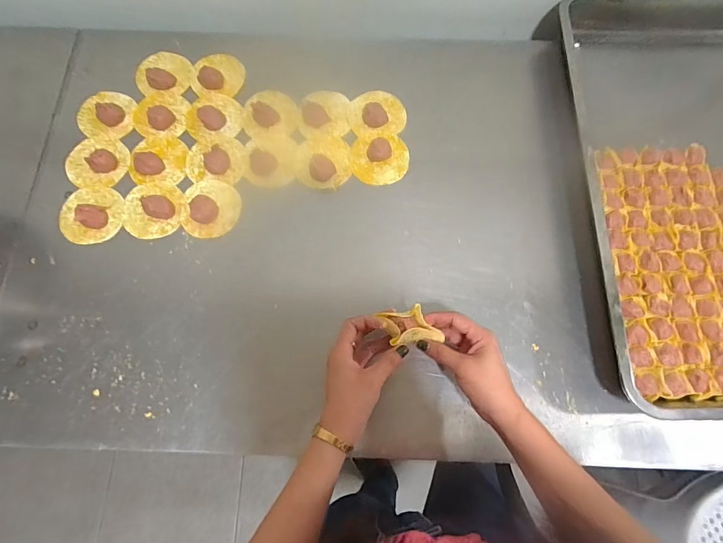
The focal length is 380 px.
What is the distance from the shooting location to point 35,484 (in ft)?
3.691

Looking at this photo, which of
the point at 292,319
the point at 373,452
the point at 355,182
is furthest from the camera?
the point at 355,182

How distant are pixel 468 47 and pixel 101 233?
0.626 m

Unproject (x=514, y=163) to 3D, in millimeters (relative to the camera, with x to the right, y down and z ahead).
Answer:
(218, -153, 544)

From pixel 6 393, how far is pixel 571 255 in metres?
0.717

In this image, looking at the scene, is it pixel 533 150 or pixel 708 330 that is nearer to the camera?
pixel 708 330

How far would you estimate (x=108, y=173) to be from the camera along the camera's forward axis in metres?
0.524

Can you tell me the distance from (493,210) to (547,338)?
0.180 m

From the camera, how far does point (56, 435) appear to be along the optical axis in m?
0.436

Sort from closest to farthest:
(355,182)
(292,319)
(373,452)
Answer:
(373,452), (292,319), (355,182)

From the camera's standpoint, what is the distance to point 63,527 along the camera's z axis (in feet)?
3.551

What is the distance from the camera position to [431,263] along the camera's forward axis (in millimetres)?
501

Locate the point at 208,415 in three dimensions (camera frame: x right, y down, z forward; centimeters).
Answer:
(-18.0, 17.0, 44.6)

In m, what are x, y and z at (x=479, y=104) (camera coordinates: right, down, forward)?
(0.180, -0.256, 0.587)

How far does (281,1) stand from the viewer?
1.966 feet

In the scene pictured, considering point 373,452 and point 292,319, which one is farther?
point 292,319

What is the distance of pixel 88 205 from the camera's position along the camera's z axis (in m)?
0.497

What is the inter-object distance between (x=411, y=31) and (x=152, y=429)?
0.696 metres

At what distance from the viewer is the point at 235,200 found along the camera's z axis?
1.709 ft

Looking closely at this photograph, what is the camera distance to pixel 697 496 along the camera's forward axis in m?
0.688

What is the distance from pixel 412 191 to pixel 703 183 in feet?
1.228

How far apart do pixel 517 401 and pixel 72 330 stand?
52.0cm

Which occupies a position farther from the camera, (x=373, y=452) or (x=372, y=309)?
(x=372, y=309)
